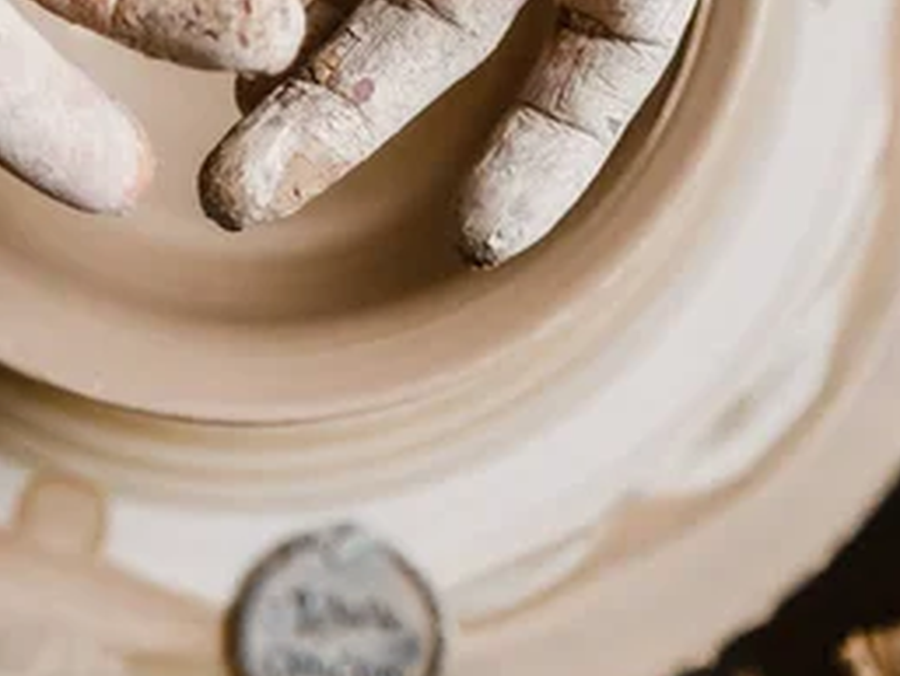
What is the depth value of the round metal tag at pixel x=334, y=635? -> 50.1 centimetres
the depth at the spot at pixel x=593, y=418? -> 50.3 centimetres
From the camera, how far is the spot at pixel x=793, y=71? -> 50.3 centimetres
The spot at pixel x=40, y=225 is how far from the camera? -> 49.5 centimetres
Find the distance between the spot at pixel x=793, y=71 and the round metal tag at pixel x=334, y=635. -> 12.8 centimetres
